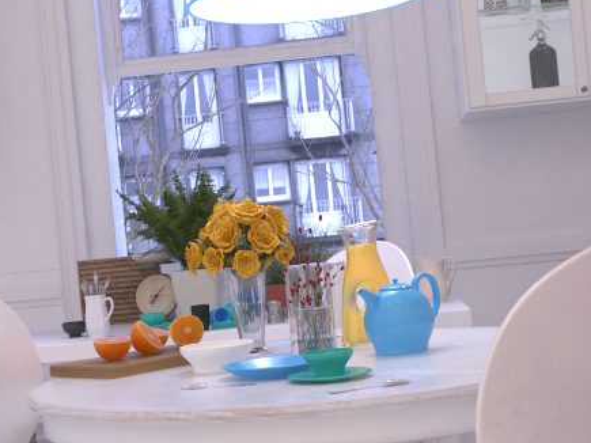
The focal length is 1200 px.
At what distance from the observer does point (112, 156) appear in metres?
4.67

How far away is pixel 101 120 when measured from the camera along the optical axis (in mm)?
4604

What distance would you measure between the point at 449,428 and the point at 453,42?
9.03ft

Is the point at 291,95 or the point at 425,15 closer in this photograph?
the point at 425,15

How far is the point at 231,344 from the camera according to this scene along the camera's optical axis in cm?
244

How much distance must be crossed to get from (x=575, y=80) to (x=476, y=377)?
7.62ft

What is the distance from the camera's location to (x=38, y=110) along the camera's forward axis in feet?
15.0

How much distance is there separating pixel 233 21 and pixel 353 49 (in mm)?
1721

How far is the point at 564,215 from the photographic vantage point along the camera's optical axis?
175 inches

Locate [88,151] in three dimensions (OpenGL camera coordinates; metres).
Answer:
(-0.79, 0.27, -4.60)

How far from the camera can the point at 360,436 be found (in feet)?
6.01

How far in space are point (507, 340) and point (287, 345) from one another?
1.42 m

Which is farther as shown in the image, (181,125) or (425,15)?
(181,125)

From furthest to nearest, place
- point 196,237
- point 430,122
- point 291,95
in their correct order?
point 291,95 → point 430,122 → point 196,237

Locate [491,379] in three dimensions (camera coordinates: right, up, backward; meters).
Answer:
(0.22, -0.18, -1.36)

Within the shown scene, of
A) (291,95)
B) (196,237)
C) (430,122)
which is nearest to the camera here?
(196,237)

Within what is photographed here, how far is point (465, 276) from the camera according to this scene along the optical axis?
14.7 ft

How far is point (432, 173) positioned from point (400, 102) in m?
0.29

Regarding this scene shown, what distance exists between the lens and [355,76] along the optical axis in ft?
25.7

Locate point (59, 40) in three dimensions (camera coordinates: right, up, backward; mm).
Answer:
(-902, 691, -4576)

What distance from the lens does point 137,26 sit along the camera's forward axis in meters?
4.71

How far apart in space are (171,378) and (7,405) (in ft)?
1.22
